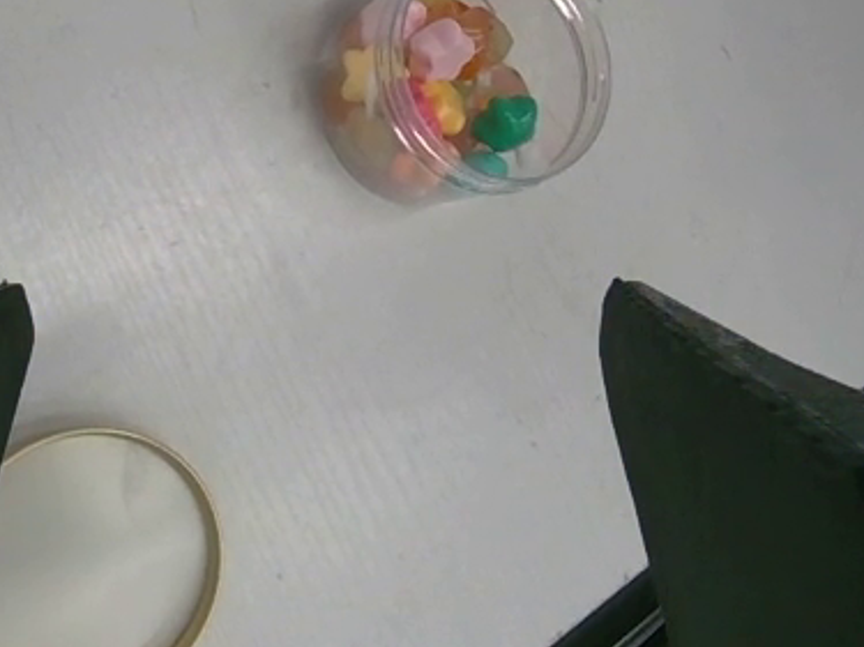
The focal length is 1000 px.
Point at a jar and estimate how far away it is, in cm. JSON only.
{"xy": [464, 86], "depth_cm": 33.3}
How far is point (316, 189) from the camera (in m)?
0.351
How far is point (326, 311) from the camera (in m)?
0.346
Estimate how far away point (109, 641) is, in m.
0.299
